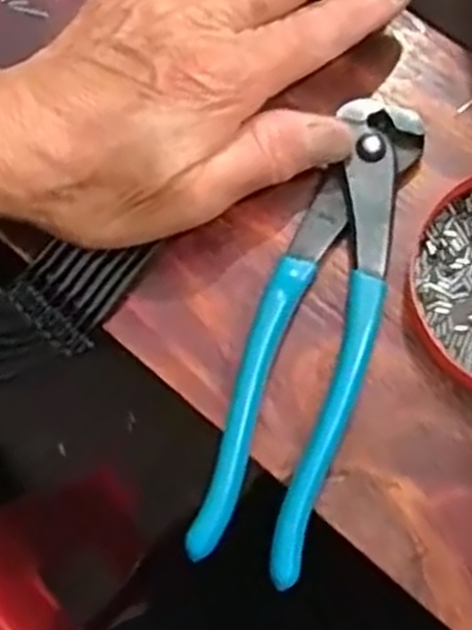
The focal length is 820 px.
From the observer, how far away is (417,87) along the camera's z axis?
12.06 inches

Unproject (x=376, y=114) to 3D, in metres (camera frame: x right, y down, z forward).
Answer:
(0.050, -0.072, 0.289)

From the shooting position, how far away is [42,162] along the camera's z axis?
26.1 cm

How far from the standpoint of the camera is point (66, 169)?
260mm

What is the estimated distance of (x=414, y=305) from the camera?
28.2 centimetres

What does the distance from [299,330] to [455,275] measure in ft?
0.19

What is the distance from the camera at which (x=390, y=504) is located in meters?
0.27

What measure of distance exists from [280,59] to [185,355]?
0.345ft

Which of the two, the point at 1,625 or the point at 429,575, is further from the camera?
the point at 1,625

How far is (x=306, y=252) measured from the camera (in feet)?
0.93

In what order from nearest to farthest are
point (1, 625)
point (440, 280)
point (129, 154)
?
point (129, 154)
point (440, 280)
point (1, 625)

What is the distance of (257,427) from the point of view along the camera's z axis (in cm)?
27.9

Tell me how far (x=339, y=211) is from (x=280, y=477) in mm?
94

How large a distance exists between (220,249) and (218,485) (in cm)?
8.3

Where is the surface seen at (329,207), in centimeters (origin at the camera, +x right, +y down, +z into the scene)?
(3.3, -3.8, 28.9)

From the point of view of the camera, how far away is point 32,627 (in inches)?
21.85

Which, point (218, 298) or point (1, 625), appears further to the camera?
point (1, 625)

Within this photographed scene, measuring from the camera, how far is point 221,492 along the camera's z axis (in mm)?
264

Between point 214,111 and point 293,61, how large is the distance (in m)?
0.03

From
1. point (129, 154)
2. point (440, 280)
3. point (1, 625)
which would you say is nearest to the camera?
point (129, 154)

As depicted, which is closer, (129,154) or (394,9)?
(129,154)

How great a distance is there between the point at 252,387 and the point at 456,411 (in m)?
0.07

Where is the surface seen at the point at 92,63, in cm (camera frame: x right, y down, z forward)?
(-4.6, -8.2, 26.7)
